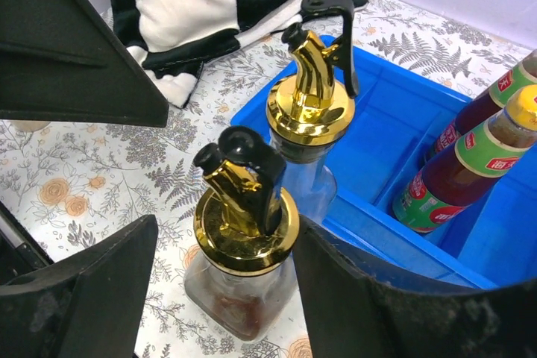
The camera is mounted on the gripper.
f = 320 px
For the fingertips to be even with the bottle @ (461, 173), the arm must advance 0.094 m.
In the pointing direction, the distance still to close between the jaws and the tray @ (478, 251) is 0.086 m.
To be in line with the tray, the fingertips should slide 0.282 m right.
The forward offset of the yellow cap from the gripper's fingertips along the gripper's axis is 0.094 m.
Centering the tool tip on the bottle @ (461, 173) calls for a sideways translation of 0.197 m right.
